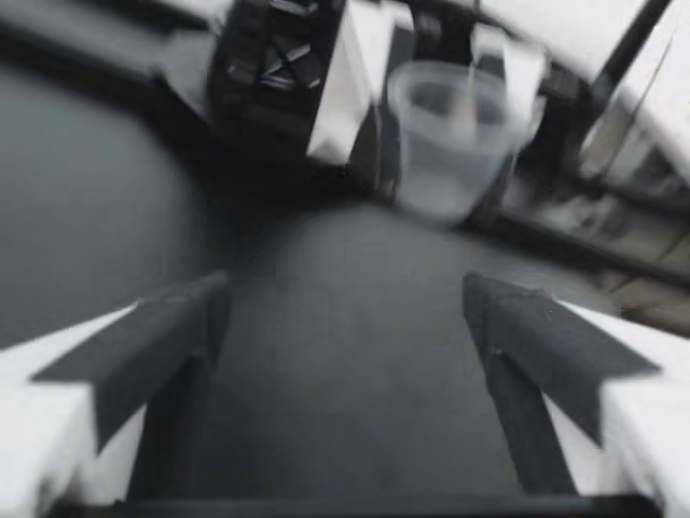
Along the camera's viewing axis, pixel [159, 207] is 458 millimetres out.
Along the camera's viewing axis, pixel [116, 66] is 539 millimetres out.
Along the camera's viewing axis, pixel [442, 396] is 411 millimetres out.
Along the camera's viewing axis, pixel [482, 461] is 380 millimetres out.
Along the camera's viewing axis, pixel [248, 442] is 339 millimetres out.
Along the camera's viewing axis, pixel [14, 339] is 337 millimetres out.
